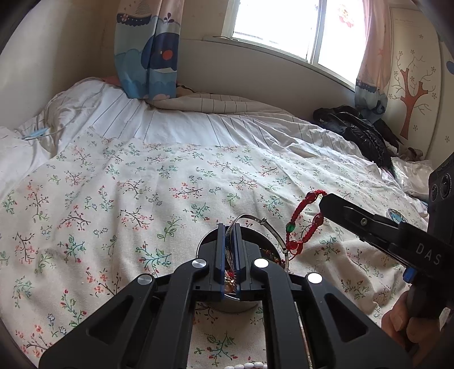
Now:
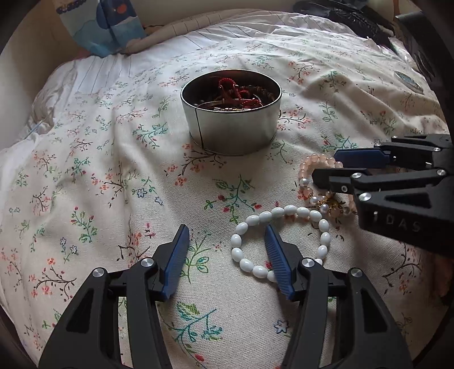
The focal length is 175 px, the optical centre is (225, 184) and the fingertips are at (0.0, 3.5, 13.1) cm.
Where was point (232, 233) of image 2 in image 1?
out of view
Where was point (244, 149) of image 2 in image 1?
[233, 309]
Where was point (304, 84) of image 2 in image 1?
[303, 246]
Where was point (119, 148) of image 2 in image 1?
[120, 262]
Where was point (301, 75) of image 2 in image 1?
[304, 235]
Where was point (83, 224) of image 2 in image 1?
[73, 311]
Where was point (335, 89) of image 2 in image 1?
[328, 257]
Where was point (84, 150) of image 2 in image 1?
[81, 229]
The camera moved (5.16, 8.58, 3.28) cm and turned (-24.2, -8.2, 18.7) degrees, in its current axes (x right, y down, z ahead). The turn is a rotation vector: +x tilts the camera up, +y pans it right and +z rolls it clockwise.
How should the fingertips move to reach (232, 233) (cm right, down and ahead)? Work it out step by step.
Same point in image 1: out of view, so can't triangulate
Estimated depth ≈ 12.1 cm
Right of the camera = (x - centre x) × depth / focal length = (232 - 225) × 12.1 / 175 = 0.5 cm
Down from the camera = (y - centre y) × depth / focal length = (233 - 184) × 12.1 / 175 = 3.4 cm
Offset = (right, down, depth) - fingertips = (0.5, 3.4, 12.1) - (0.0, 3.5, 13.1) = (0.5, -0.1, -1.0) cm
Between the fingers? yes
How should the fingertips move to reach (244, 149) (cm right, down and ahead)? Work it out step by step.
Same point in image 1: (233, 309)
Lens distortion: too large to triangulate
Estimated depth ≈ 16.1 cm
Right of the camera = (x - centre x) × depth / focal length = (244 - 225) × 16.1 / 175 = 1.7 cm
Down from the camera = (y - centre y) × depth / focal length = (149 - 184) × 16.1 / 175 = -3.2 cm
Offset = (right, down, depth) - fingertips = (1.7, -3.2, 16.1) - (0.0, 3.5, 13.1) = (1.7, -6.7, 3.0) cm
Between the fingers? no
